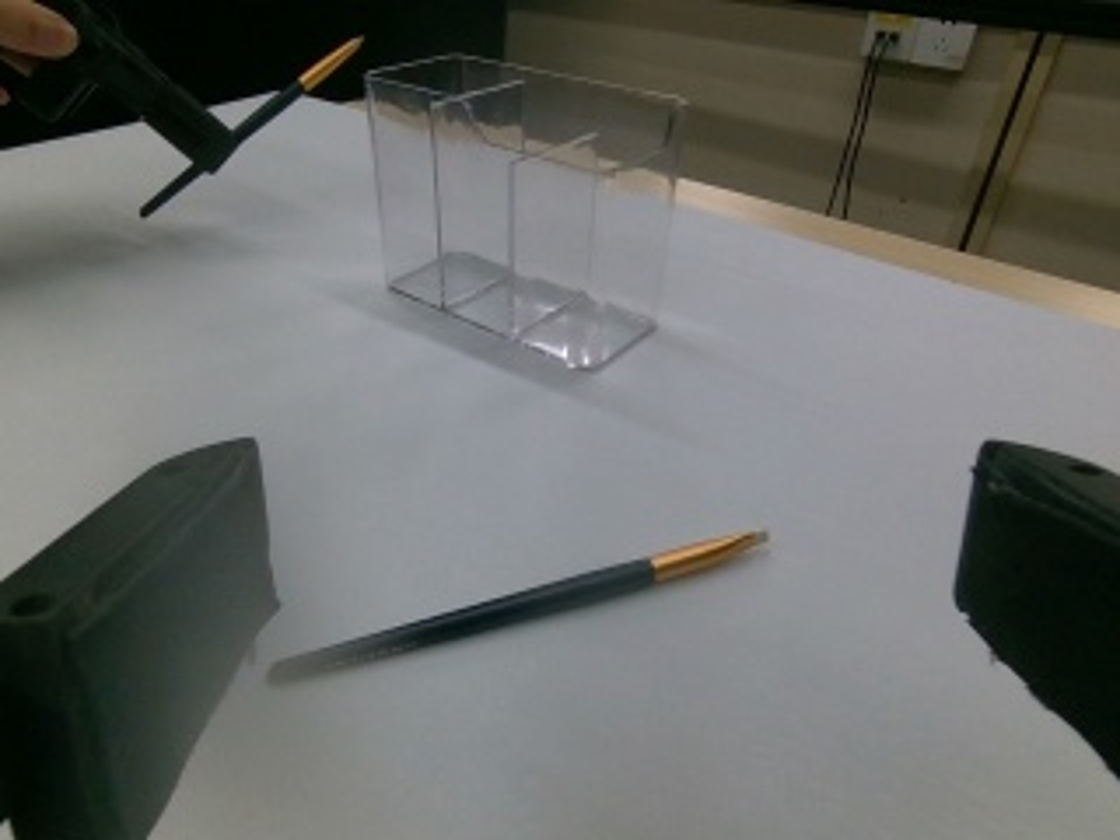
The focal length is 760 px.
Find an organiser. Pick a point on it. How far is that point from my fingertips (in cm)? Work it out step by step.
Where the fingertips would meet: pixel (604, 462), depth ≈ 11.2 cm
Organiser: pixel (526, 155), depth ≈ 28.3 cm
Ahead = object depth − fingertip depth = 28.3 − 11.2 = 17.1 cm
Right of the fingertips ≈ -1.5 cm
Down from the fingertips ≈ -10.4 cm
Straight-line distance = √(ahead² + right² + down²) = √(17.1² + (-1.5)² + (-10.4)²) = 20.1 cm
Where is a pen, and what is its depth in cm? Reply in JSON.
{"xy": [631, 575], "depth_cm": 22.1}
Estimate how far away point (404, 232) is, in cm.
34.8
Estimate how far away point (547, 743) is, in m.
0.183
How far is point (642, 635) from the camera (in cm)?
21.0
